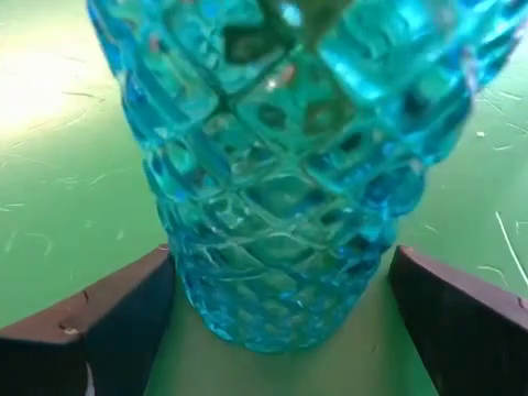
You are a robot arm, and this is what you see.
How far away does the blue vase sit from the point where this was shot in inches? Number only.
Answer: 1.9
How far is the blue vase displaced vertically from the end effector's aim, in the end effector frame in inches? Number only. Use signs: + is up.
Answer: 2.0
